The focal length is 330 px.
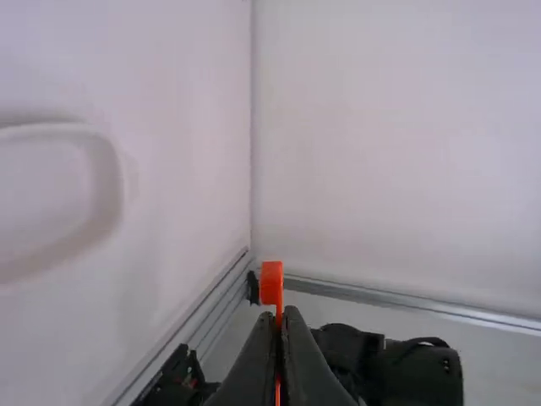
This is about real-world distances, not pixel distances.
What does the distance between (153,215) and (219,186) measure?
249mm

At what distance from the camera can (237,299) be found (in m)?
0.885

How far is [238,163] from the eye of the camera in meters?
0.881

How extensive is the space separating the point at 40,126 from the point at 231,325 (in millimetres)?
690

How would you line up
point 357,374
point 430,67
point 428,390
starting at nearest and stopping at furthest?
point 428,390 < point 357,374 < point 430,67

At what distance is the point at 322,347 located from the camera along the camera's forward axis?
290mm

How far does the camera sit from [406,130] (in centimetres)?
81.7

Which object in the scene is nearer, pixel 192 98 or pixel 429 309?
pixel 192 98

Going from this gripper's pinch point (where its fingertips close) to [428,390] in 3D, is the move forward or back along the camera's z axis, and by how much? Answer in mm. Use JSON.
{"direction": "forward", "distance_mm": 158}

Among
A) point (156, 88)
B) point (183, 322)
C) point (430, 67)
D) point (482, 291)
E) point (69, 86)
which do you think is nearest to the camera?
point (69, 86)

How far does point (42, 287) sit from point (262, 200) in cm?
67.0

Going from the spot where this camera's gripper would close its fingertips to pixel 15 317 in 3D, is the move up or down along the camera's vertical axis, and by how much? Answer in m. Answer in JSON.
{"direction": "down", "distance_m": 0.082}

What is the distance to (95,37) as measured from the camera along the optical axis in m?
0.394

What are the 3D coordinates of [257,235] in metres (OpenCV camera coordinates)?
(-0.064, 0.091, 1.032)

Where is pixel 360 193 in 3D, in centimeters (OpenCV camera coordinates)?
(22.5, -3.5, 89.7)

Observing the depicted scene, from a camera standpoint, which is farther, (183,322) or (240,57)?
(240,57)

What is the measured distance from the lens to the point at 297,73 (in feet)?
2.806

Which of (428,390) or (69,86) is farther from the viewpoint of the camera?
(69,86)

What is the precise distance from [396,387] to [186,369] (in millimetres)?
466

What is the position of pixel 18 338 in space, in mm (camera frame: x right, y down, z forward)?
(-275, 140, 346)

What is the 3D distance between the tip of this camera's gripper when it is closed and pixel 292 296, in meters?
0.960

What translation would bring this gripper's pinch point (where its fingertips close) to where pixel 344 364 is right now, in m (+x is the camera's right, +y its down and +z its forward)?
(0.055, 0.097, 0.178)

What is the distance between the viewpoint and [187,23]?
0.573m

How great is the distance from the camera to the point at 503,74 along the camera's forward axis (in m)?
0.724

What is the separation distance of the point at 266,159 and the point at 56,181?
632 millimetres

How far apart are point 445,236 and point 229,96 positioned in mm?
657

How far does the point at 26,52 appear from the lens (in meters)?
0.320
